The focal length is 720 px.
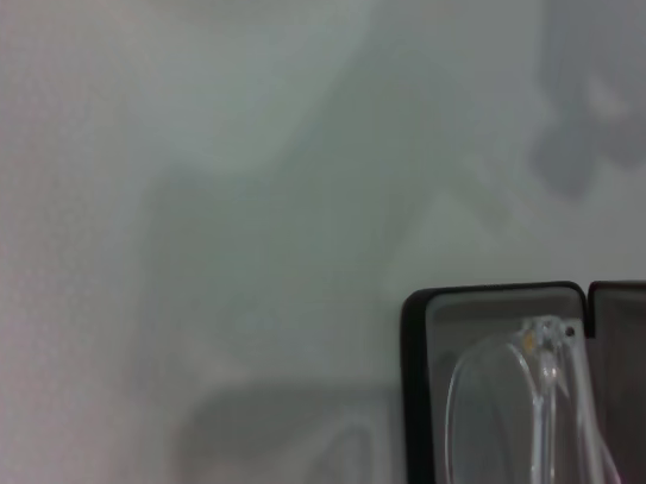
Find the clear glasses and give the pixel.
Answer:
[525,426]

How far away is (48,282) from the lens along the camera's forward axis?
192 millimetres

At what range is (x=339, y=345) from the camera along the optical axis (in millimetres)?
224

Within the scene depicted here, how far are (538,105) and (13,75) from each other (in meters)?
0.17

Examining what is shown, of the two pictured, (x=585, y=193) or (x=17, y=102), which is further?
(x=585, y=193)

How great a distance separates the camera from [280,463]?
214mm

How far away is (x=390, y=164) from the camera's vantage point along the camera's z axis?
236 mm

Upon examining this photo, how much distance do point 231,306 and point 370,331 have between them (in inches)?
1.83

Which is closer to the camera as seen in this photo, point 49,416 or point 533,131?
point 49,416

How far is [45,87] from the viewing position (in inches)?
7.73

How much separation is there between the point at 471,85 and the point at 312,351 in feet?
0.35

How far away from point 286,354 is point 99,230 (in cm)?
6.5

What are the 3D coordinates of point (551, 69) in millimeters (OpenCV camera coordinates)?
(85, -64, 267)

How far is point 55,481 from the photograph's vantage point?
7.45 inches

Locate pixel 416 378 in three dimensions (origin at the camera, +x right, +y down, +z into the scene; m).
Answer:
(0.030, 0.044, 0.231)

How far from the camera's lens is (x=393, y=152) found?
9.31 inches

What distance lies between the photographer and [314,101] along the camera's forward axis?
22.6cm
